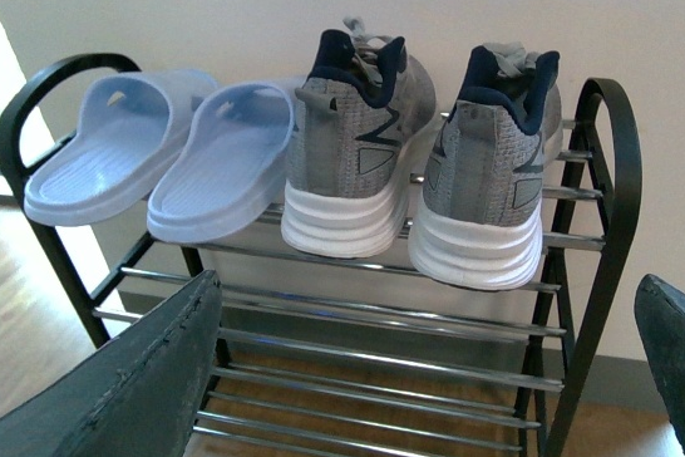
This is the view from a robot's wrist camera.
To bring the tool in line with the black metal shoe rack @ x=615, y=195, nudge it right.
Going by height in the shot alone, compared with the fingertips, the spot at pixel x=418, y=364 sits lower.
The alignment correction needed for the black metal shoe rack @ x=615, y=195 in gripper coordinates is 12 centimetres to the right and 8 centimetres down.
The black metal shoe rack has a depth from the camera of 28 centimetres.
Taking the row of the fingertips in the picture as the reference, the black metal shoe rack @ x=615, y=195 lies above it.
